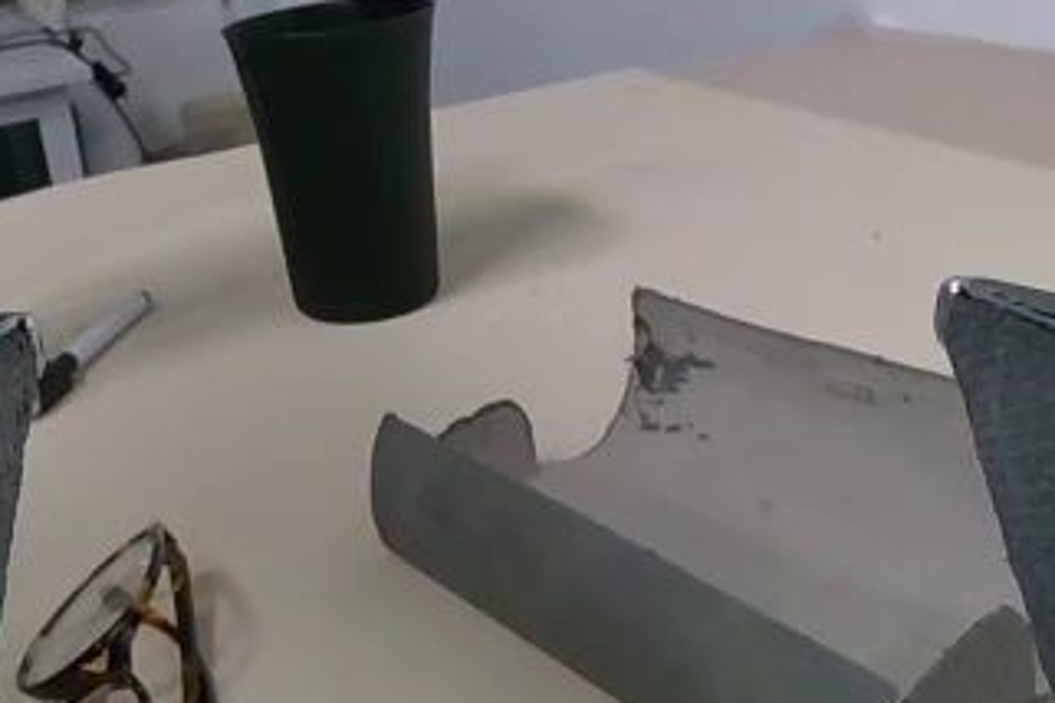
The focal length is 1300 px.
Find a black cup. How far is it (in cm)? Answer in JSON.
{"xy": [366, 202], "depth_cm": 49.0}
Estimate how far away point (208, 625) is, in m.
0.323
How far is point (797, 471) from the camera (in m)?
0.331
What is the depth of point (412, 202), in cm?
50.1
